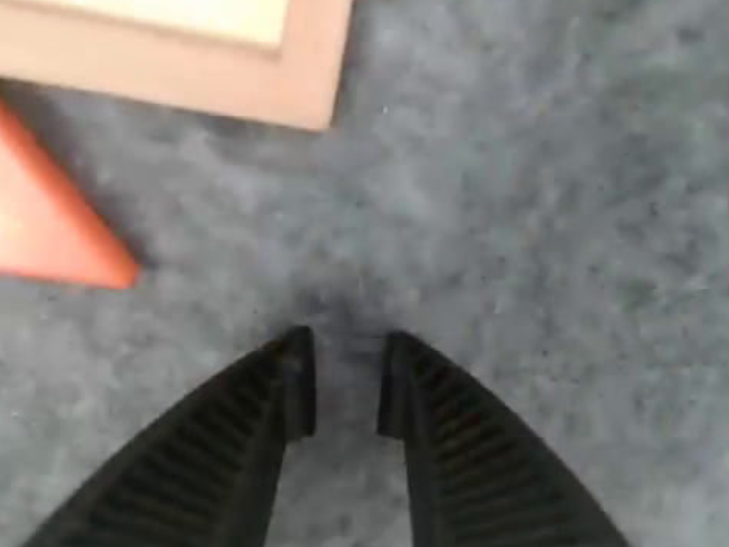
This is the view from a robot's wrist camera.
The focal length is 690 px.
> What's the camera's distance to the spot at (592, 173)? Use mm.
around 123mm
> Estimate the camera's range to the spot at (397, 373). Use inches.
around 4.4in
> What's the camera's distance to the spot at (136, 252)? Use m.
around 0.115m
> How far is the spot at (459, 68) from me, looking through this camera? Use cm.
around 11.6cm
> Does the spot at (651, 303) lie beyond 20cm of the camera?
no
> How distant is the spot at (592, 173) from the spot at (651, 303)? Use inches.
around 1.1in
